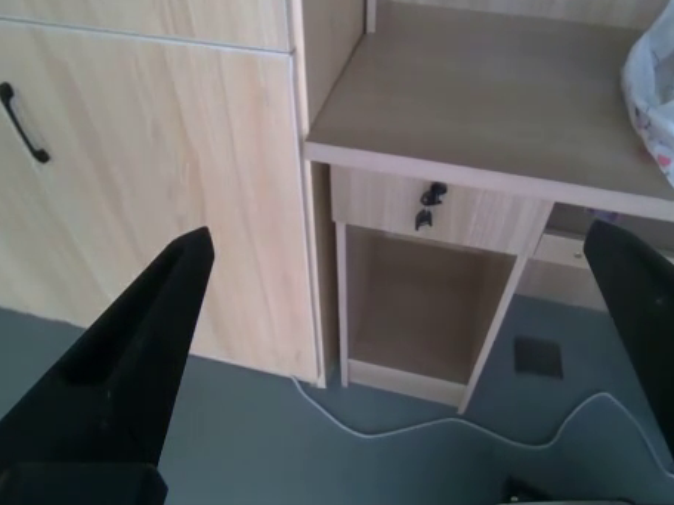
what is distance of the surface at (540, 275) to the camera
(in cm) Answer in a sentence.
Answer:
In camera coordinates, the surface at (540, 275) has a depth of 115.5 cm.
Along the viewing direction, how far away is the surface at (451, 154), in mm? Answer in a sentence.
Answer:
The surface at (451, 154) sits 583 mm from the camera.
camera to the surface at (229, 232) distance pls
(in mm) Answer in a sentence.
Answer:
Relative to the camera, the surface at (229, 232) sits at a depth of 741 mm.
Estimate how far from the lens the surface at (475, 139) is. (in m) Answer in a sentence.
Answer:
The surface at (475, 139) is at a depth of 0.603 m.
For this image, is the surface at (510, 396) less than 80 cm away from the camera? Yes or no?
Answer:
no
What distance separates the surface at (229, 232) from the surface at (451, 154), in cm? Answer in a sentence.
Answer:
distance from the surface at (229, 232) to the surface at (451, 154) is roughly 34.8 cm
